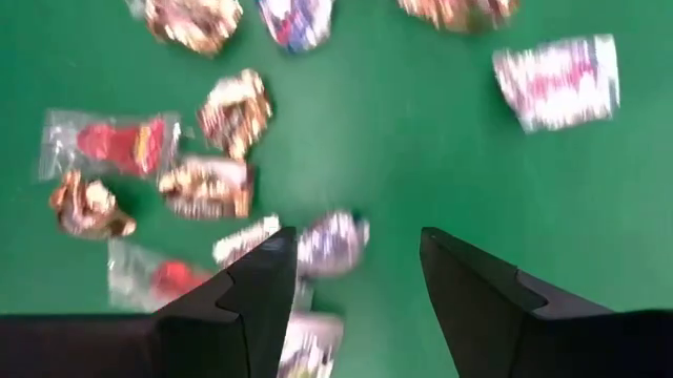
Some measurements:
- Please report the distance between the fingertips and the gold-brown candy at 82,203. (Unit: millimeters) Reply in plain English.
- Straight-line range from the fingertips to the gold-brown candy at 82,203: 149 mm.
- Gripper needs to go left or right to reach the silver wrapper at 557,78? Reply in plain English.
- Compared with the jaws, the silver wrapper at 557,78 is off to the right.
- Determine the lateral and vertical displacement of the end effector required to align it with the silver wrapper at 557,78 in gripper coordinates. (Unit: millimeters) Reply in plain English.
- To line the gripper up with the silver wrapper at 557,78 in its own frame, it should move 92 mm to the right and 48 mm up.
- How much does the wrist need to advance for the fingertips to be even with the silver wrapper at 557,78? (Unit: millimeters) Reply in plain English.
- Projected onto the approach axis, the distance from the fingertips to the silver wrapper at 557,78 comes to 70 mm.
